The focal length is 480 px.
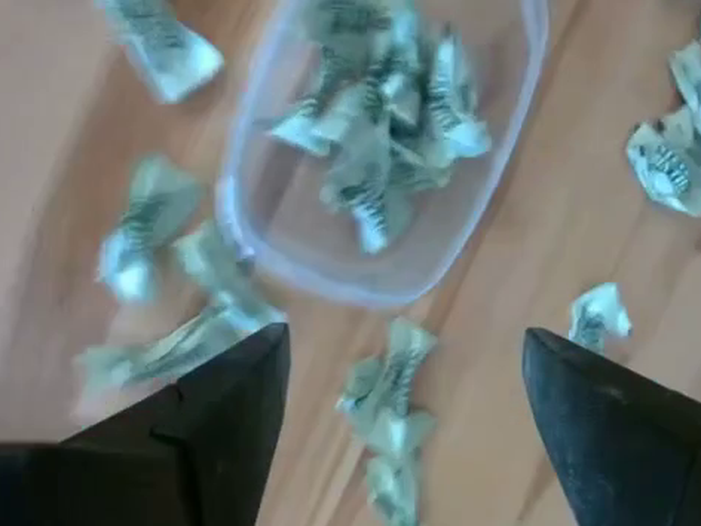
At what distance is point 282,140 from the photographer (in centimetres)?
21.7

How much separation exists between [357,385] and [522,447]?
0.105 metres

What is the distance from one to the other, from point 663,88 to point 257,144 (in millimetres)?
217

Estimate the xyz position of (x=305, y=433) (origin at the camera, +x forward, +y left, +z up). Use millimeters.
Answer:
(236, 22, -83)

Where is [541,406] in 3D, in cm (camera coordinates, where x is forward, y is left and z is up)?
(9.8, -4.0, -3.0)

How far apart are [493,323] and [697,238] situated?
0.135 metres

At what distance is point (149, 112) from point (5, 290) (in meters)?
0.095

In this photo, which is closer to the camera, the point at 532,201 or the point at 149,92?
the point at 149,92

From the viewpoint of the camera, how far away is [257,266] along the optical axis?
8.73 inches

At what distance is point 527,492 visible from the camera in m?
0.264

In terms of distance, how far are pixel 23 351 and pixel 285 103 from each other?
155mm

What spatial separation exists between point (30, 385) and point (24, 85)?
12.4 cm

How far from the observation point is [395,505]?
246 mm

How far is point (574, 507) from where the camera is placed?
0.087m

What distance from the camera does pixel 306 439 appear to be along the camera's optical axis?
0.236m

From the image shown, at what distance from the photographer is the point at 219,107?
21.1 centimetres

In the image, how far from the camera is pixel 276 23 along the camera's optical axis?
0.694 feet

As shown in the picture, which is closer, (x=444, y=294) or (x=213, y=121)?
(x=213, y=121)

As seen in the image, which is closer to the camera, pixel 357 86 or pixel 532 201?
pixel 357 86

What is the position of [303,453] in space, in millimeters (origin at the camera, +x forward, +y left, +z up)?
(237, 23, -94)

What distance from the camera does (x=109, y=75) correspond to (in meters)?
0.202
